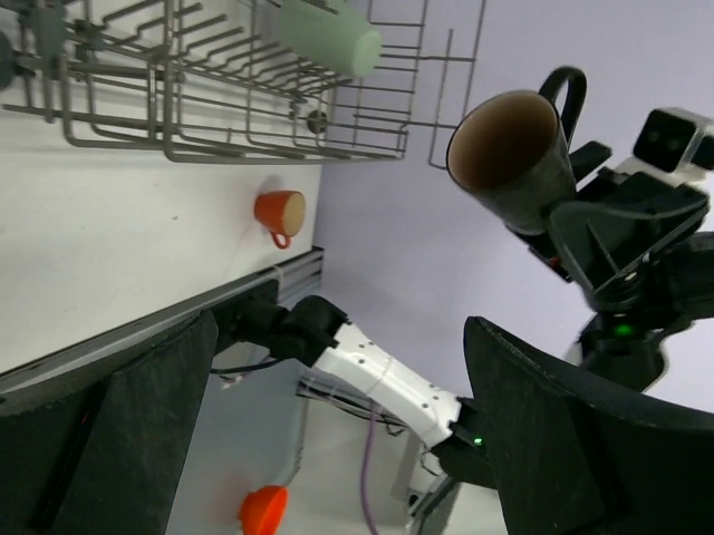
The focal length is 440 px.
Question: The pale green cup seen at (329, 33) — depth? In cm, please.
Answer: Estimated at 46.5 centimeters.

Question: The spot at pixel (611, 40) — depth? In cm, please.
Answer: Estimated at 64.6 centimeters.

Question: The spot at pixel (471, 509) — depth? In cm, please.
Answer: Estimated at 101.1 centimeters.

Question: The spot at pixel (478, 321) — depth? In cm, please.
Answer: Estimated at 13.6 centimeters.

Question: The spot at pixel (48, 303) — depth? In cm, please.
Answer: Estimated at 35.2 centimeters.

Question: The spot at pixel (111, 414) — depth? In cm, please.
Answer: Estimated at 8.7 centimeters.

